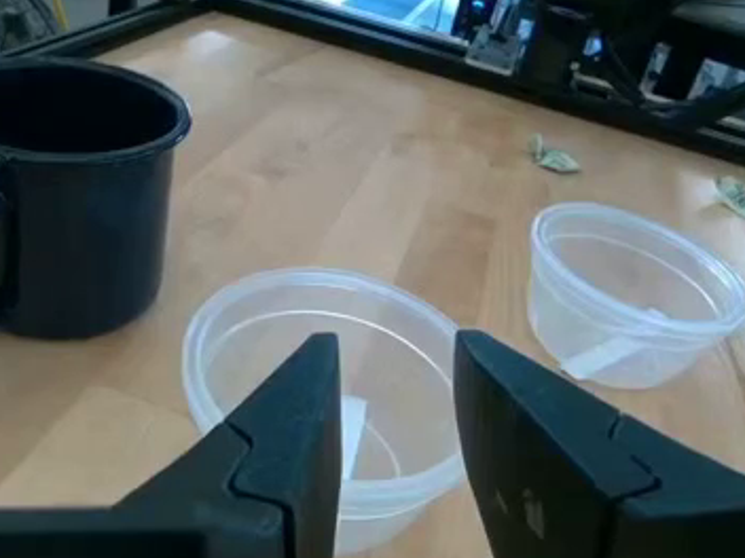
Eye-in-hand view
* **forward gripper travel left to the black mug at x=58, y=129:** 8.9in
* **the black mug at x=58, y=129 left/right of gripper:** left
